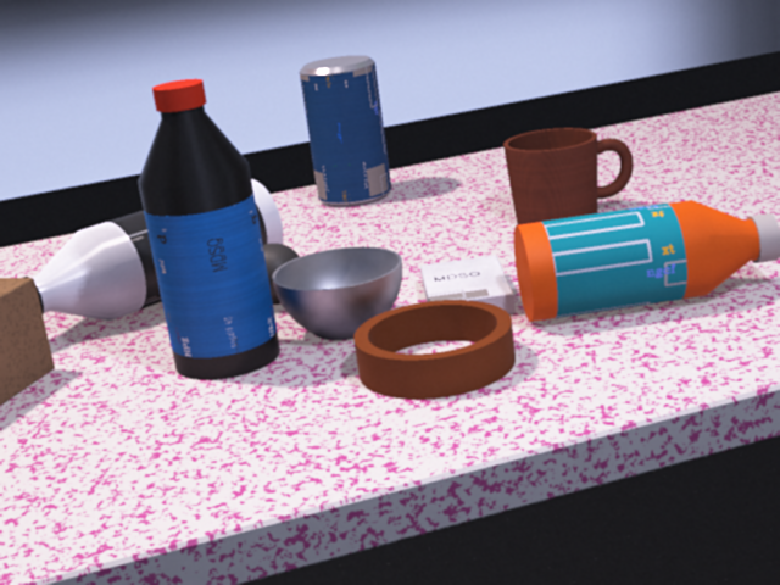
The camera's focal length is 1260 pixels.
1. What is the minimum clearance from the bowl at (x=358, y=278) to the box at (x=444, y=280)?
2 cm
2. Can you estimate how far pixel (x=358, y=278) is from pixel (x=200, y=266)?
14 cm
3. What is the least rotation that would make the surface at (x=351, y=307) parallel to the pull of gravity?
17°
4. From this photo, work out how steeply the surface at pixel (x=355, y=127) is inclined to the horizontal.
90°
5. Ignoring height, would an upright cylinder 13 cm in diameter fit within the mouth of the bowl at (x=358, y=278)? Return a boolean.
false
